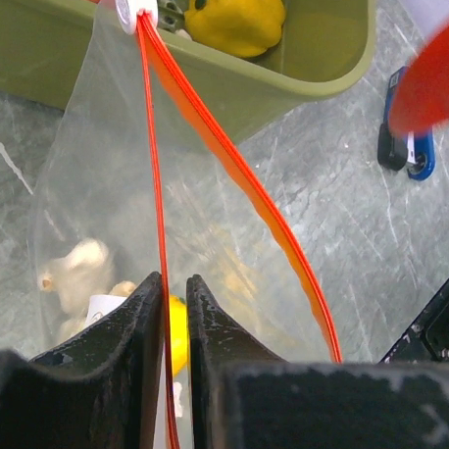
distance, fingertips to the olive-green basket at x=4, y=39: 8 inches
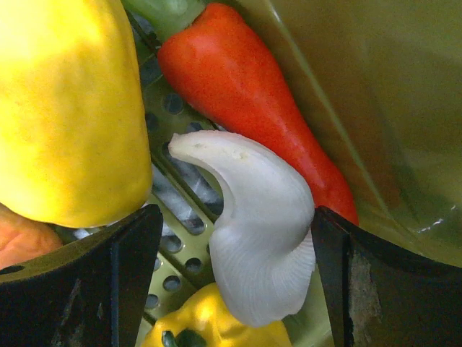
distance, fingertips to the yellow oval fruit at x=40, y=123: 3 inches
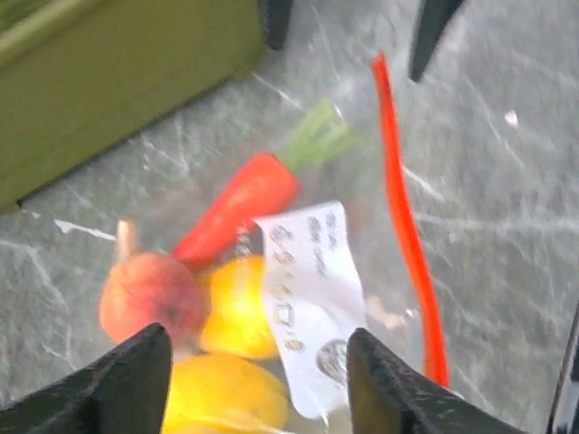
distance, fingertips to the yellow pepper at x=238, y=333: 7 inches
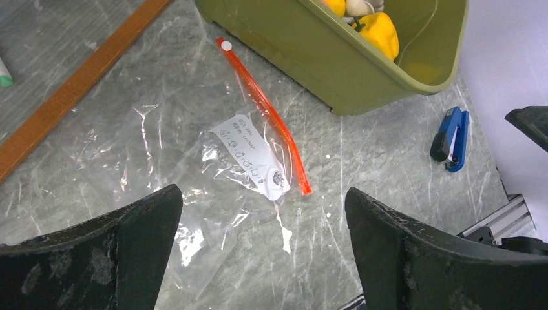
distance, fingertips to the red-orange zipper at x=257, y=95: 12 inches
